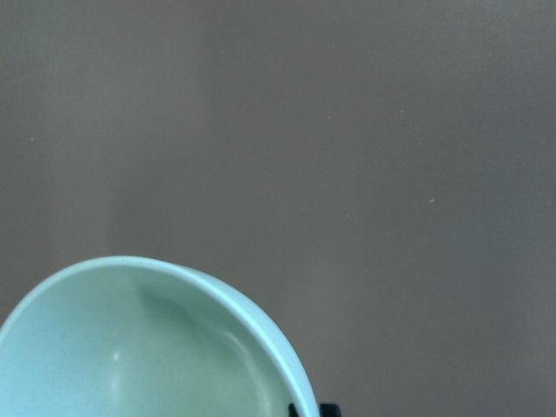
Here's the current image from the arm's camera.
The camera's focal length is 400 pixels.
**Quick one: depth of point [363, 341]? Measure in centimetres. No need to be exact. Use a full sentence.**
Point [363, 341] lies at roughly 25 cm from the camera.

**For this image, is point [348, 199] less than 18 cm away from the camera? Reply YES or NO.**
NO

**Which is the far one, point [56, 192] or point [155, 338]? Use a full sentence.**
Out of point [56, 192] and point [155, 338], the one further from the camera is point [56, 192].

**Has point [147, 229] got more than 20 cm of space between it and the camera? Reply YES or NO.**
YES

